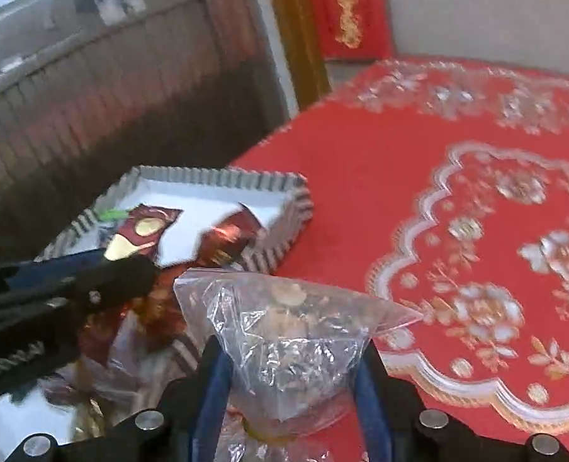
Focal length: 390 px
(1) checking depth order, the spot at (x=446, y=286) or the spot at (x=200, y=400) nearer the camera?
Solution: The spot at (x=200, y=400).
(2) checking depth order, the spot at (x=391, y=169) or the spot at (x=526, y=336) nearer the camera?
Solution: The spot at (x=526, y=336).
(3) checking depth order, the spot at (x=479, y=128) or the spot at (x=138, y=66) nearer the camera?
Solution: The spot at (x=479, y=128).
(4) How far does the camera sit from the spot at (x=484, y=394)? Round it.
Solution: 18 centimetres.
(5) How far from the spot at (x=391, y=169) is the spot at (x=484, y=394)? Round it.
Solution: 24 centimetres.
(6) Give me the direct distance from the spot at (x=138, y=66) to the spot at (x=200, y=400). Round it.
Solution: 58 centimetres.
